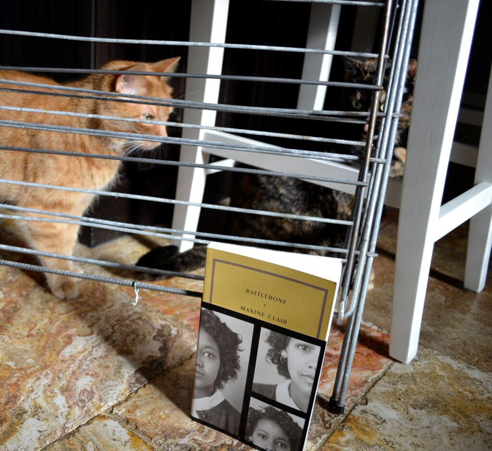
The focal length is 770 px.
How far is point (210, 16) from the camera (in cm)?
102.9
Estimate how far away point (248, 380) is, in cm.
81.9
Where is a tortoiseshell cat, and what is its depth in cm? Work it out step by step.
Location: (295, 190)
Endpoints: (148, 278), (412, 100)
Size in pixels = √((412 − 148)² + (278 − 100)²) = 318 px
Physical size ≈ 47.0 cm
Distance from the camera = focal length × physical size ÷ size in pixels = 770 × 47.0 ÷ 318 = 113.8 cm
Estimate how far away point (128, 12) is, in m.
1.079
